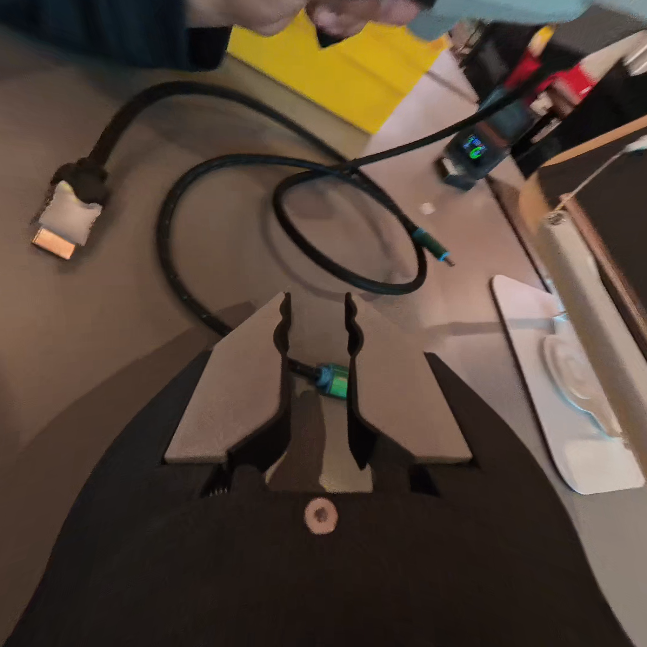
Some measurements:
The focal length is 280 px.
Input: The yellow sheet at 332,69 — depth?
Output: 28 cm
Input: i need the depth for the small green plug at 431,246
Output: 24 cm
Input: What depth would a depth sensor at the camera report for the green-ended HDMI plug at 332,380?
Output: 17 cm
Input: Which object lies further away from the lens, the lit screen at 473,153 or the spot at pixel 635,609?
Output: The lit screen at 473,153
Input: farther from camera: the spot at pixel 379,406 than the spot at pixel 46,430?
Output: Nope
